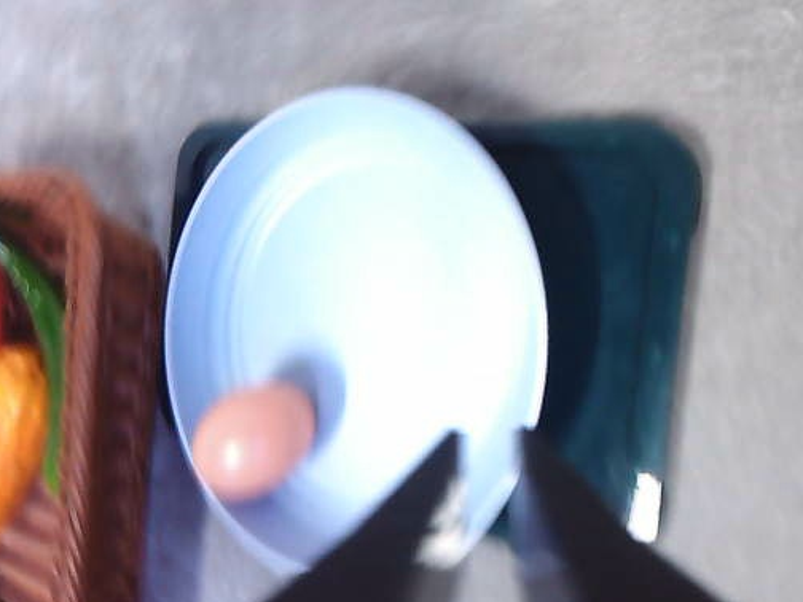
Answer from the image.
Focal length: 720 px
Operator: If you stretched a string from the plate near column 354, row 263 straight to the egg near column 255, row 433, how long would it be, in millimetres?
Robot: 80 mm
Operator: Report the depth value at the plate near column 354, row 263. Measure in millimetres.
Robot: 310 mm
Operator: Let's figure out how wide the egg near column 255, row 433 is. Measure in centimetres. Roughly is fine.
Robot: 5 cm
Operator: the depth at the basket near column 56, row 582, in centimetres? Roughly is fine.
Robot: 32 cm
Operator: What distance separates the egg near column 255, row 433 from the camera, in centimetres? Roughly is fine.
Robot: 29 cm
